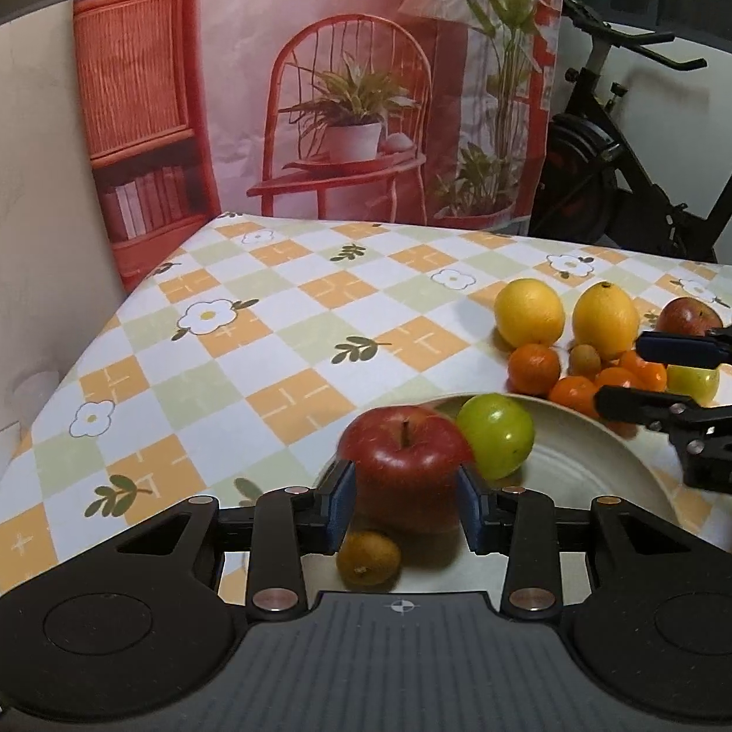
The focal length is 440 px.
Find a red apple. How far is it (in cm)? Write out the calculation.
Position in the image: (407, 451)
Opposite edges: (389, 525), (416, 406)
Span in pixels = sqrt((416 - 389)**2 + (525 - 406)**2) = 122 px
Actual span ~ 5.4 cm
Depth = focal length * actual span / span in pixels = 440 * 5.4 / 122 = 19.5 cm
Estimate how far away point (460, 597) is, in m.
0.062
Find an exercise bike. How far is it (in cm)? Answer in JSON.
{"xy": [579, 199], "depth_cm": 127.8}
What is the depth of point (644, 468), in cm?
22.1
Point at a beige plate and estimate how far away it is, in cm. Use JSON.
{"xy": [579, 462], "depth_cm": 24.5}
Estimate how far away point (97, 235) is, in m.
0.773
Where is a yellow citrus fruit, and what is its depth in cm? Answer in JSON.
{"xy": [530, 312], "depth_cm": 30.8}
